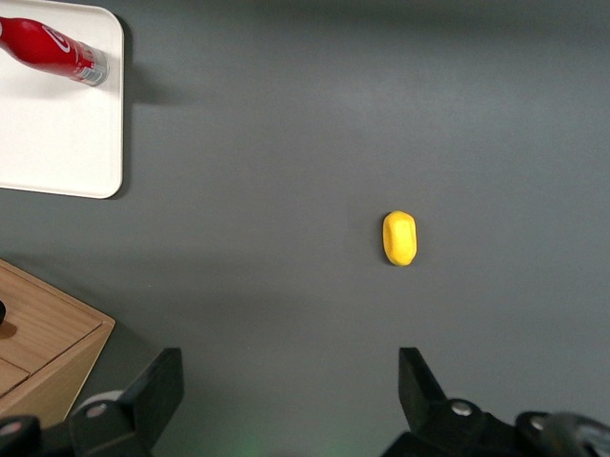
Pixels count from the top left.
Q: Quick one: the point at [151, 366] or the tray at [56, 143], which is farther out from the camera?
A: tray at [56, 143]
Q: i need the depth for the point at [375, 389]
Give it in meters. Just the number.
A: 0.619
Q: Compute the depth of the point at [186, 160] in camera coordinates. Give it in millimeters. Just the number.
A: 546
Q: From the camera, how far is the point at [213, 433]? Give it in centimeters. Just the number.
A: 63.5
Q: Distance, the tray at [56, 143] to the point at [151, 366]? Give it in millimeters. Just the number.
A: 555
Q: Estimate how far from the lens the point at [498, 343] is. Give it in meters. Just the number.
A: 0.603
